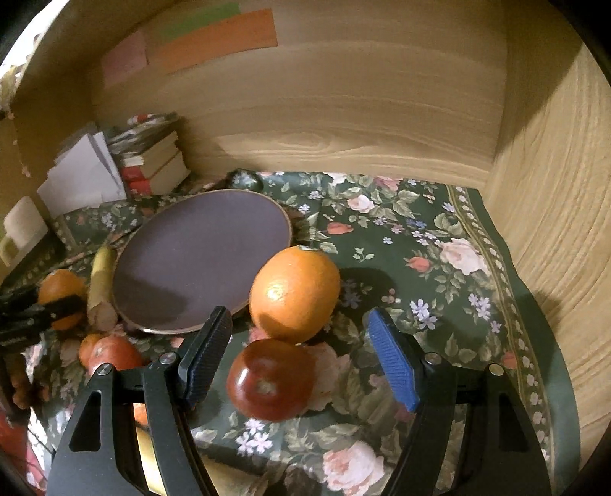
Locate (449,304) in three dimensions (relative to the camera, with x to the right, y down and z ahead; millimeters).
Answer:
(125, 43, 163)

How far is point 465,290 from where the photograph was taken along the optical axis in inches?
6.67

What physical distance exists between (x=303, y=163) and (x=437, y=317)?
278 mm

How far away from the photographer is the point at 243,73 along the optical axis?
0.837 ft

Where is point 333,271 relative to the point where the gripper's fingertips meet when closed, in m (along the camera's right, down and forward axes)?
(0.020, -0.025, 0.012)

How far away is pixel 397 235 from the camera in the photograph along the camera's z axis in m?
0.227

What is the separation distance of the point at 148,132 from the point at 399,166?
1.227 feet

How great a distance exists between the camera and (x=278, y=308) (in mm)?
129

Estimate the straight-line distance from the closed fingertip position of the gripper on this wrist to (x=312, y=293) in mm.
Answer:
15

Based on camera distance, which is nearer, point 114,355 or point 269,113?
point 114,355

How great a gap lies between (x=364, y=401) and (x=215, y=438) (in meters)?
0.095

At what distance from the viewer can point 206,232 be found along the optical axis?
0.799 feet

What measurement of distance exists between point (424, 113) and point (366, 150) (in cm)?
10.2

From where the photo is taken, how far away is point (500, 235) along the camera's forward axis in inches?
8.84

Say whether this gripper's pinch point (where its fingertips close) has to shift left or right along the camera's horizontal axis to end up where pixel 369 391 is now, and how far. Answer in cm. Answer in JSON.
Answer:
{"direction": "right", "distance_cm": 4.3}

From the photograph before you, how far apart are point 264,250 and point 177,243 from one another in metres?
0.106

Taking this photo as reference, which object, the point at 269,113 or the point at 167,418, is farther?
the point at 269,113

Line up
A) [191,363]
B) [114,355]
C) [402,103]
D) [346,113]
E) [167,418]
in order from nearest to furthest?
[167,418] → [191,363] → [114,355] → [402,103] → [346,113]

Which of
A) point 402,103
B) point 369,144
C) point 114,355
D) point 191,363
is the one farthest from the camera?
point 369,144

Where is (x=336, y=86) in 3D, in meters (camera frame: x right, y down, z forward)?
(0.049, -0.216, 0.248)

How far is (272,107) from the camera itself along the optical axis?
0.288 meters

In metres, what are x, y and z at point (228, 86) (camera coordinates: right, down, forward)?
(-0.104, -0.246, 0.272)

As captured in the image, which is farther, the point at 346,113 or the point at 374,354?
the point at 346,113

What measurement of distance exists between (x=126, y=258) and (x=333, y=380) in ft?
0.793

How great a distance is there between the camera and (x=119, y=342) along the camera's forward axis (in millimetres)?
119

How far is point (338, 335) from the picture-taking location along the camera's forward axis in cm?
16.0

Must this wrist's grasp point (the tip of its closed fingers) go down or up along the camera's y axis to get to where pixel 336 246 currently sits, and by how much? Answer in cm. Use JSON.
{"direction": "up", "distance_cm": 4.3}
